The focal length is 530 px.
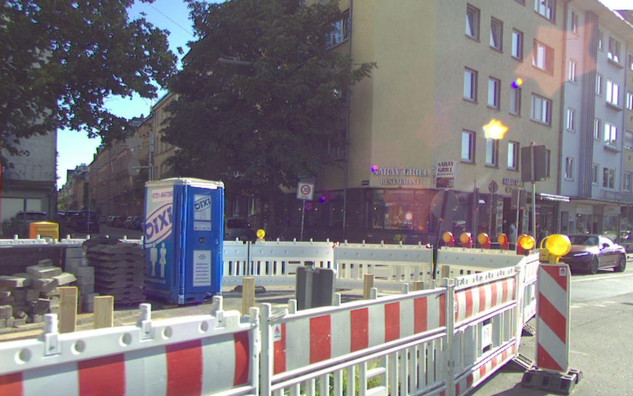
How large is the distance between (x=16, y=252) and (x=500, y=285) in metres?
7.17

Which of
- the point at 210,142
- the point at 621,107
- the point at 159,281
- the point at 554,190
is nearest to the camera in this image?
the point at 159,281

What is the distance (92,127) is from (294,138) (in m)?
8.18

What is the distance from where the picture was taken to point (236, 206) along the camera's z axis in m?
38.6

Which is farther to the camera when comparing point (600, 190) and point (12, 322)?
point (600, 190)

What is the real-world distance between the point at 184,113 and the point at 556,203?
21.6 meters

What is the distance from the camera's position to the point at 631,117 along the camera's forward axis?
39.8 meters

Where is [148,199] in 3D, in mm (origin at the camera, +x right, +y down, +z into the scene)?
(-3313, 20, 10205)

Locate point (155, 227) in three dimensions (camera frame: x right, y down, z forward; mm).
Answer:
(-3095, 542, 9982)

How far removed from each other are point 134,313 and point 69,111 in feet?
41.5

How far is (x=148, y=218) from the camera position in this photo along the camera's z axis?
33.3ft

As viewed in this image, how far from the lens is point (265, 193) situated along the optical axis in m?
26.8

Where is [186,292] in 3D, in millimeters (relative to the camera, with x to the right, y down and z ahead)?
(-2403, 1686, 9604)

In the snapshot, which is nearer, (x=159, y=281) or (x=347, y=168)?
(x=159, y=281)

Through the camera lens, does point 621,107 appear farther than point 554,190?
Yes

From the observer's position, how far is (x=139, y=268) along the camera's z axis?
9.17m

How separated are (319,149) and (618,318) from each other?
15266mm

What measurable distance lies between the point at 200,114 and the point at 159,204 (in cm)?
1174

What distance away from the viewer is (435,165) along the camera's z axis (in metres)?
23.0

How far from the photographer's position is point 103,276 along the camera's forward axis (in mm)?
8844

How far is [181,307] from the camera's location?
9.33 metres

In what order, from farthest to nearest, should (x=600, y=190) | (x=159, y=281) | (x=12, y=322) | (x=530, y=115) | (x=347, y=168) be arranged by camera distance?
(x=600, y=190)
(x=530, y=115)
(x=347, y=168)
(x=159, y=281)
(x=12, y=322)

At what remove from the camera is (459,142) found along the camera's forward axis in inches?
958
